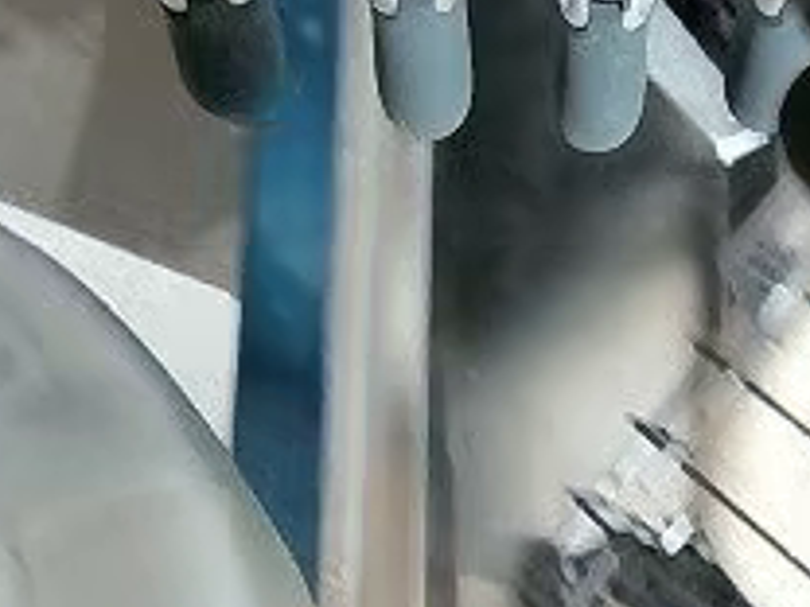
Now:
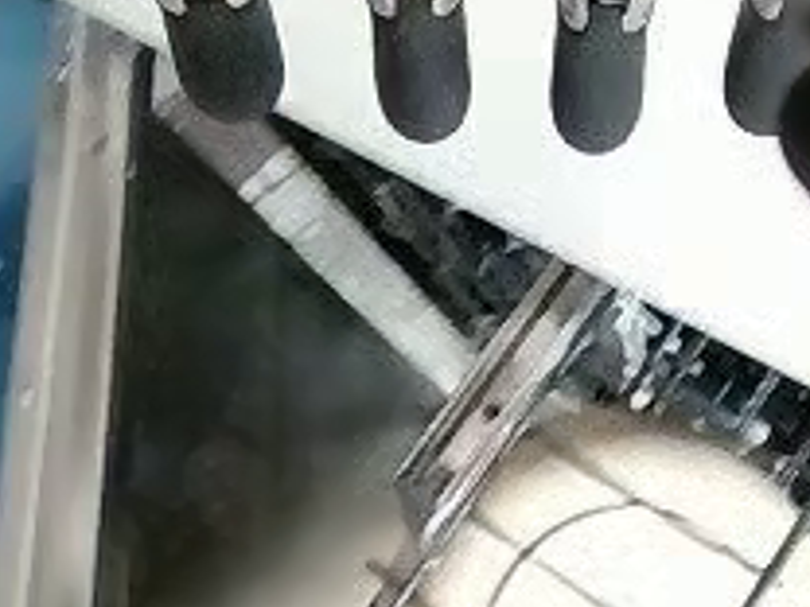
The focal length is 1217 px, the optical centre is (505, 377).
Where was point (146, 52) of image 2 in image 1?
out of view
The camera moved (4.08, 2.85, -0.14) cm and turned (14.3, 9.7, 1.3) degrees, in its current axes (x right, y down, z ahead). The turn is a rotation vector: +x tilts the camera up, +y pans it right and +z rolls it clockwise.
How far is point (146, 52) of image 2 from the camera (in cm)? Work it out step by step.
In image 1: out of view, so can't triangulate
Depth ≈ 52.6 cm
